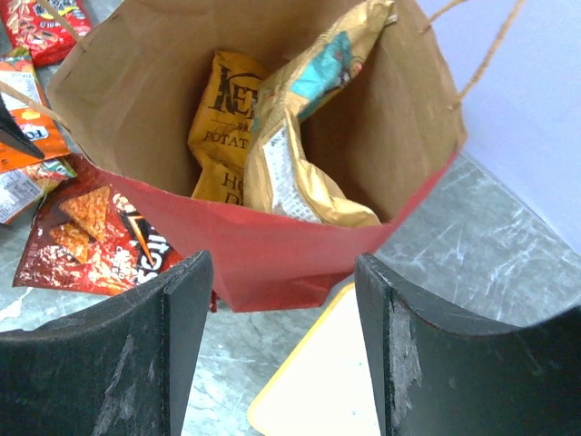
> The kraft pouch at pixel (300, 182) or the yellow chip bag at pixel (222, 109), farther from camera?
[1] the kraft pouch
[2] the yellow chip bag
2
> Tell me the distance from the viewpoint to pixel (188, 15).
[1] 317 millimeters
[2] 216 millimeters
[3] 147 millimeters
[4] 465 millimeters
1
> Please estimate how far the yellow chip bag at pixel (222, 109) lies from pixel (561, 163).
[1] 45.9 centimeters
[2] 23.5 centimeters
1
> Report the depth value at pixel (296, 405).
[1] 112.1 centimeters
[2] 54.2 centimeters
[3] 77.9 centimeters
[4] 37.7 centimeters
4
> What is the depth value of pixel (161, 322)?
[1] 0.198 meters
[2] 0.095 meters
2
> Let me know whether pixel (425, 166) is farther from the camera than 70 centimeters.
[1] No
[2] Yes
1
